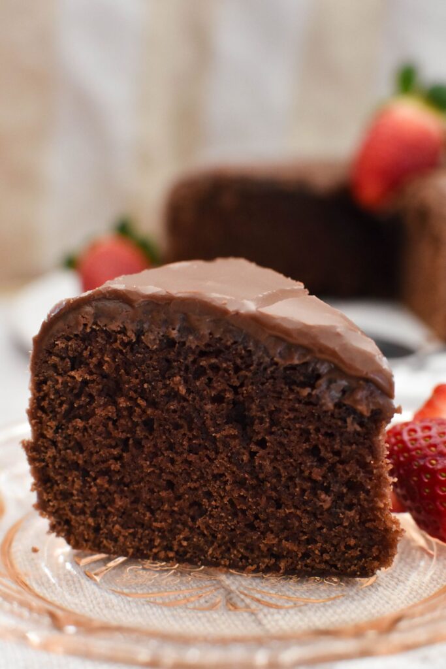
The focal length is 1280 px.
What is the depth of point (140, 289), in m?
0.285
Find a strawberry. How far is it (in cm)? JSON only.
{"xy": [113, 256], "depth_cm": 49.5}
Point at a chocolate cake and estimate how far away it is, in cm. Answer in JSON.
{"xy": [214, 424], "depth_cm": 29.1}
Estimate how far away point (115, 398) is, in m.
0.294
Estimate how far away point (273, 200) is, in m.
0.537
